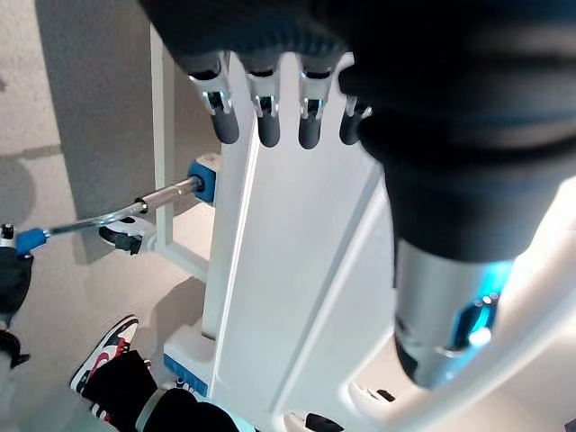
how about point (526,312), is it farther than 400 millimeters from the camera No
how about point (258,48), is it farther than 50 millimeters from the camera Yes
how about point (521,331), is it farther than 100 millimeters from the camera Yes
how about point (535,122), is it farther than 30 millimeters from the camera Yes
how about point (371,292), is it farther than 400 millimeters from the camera No
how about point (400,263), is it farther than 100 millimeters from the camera No
